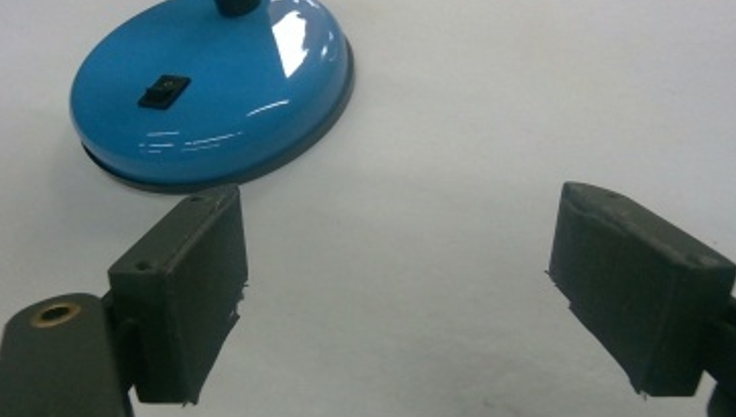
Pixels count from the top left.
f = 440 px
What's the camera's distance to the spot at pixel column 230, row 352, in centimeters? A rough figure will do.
It's roughly 15 centimeters from the lens.

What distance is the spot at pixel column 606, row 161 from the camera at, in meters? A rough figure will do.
About 0.19 meters from the camera.

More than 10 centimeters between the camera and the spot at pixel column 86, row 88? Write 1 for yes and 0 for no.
1

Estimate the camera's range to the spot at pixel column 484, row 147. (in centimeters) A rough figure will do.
Depth: 20 centimeters.

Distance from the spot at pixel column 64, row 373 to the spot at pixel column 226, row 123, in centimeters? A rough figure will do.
~15 centimeters

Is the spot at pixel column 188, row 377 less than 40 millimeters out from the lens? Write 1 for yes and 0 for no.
0

